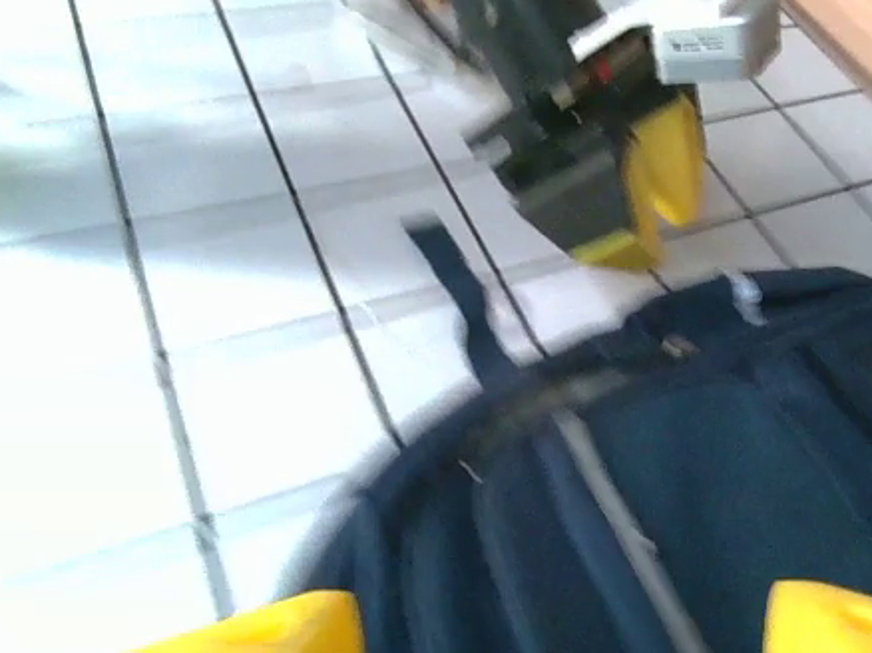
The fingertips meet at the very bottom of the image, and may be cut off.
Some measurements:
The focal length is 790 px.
Lateral offset, tool tip to the zipper at (634, 548) in mm? Return JSON. Use signs: + is left.

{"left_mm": -33}

How far is it, along the gripper's heading, from the fingertips to the bag at (564, 560) in mm? Return JSON.

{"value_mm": 161}

What's the camera depth reading for the zipper at (634, 548) in mm? Return JSON.

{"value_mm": 304}

